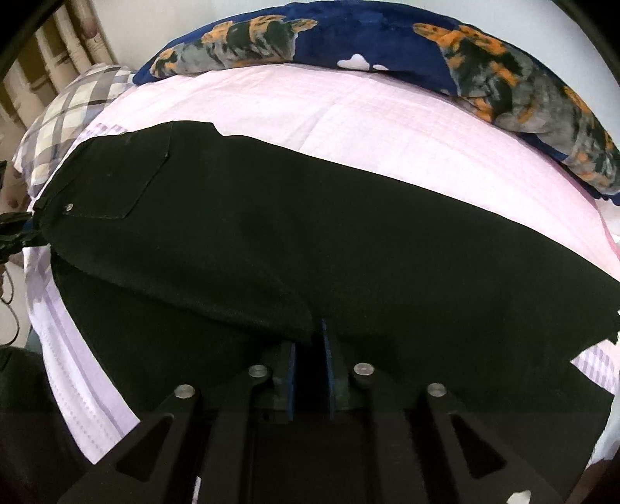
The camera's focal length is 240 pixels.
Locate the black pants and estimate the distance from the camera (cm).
(x=329, y=240), 14.2 cm

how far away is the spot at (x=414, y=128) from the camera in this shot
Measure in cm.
Around 20.7 cm.

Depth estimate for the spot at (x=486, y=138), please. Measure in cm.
Around 20.3 cm.

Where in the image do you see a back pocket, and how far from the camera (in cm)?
(x=124, y=178), 18.4 cm

